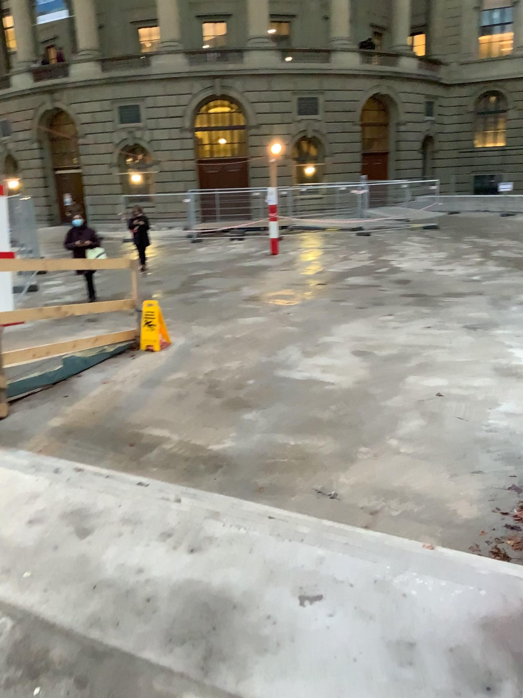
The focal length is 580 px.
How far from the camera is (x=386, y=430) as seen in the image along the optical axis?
4914mm

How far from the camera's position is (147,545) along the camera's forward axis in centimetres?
222

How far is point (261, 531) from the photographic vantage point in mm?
2311

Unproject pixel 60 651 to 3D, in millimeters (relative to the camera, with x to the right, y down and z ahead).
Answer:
(-596, 923, 1719)

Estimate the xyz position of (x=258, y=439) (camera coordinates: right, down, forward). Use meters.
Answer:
(-0.01, 0.83, 4.89)

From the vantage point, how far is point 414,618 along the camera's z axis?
1.77 metres

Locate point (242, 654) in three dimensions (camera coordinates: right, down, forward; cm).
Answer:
(-5, 91, 167)

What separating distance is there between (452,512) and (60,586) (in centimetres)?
261

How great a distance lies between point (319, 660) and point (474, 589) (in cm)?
60

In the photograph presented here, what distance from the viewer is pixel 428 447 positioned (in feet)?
15.1

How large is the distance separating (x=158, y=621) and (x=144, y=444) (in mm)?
3125

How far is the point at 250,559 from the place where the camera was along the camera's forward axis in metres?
2.08

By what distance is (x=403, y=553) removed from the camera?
2.25 metres

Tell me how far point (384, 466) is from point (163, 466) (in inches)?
66.6

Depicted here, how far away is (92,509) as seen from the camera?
97.2 inches

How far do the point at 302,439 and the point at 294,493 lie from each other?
836 millimetres

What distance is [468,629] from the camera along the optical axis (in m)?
1.72
